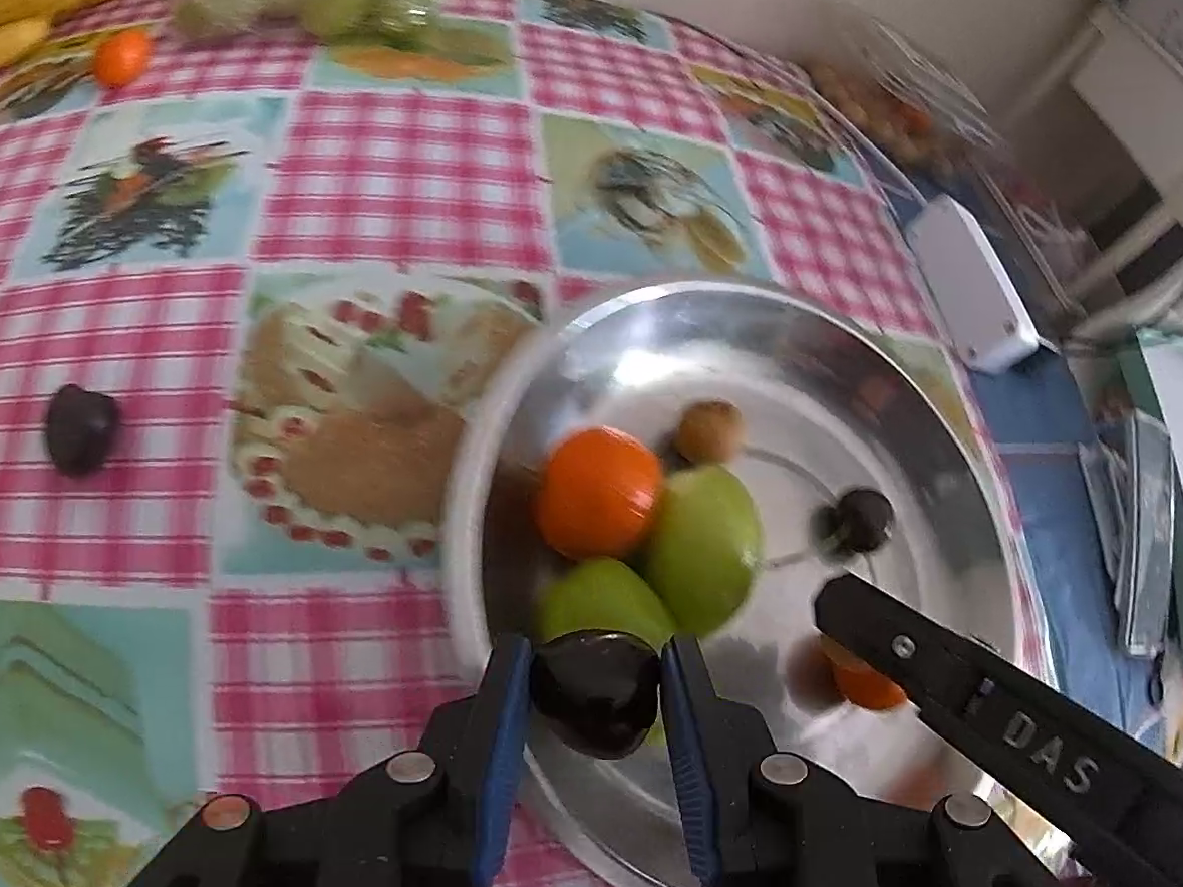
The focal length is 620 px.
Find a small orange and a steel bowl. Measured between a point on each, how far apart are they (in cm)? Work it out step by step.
Small orange: at (603, 477), depth ≈ 17.5 cm
Steel bowl: at (837, 418), depth ≈ 25.6 cm
Difference across the image ≈ 10.9 cm
Depth difference = 25.6 - 17.5 = 8.1 cm
Distance = sqrt(difference across the image^2 + depth difference^2) = sqrt(10.9^2 + 8.1^2) = 13.6 cm
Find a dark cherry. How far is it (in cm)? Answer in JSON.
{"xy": [591, 681], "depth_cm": 11.1}
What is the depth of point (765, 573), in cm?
22.1
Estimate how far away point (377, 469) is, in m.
0.190
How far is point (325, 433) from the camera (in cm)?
18.8
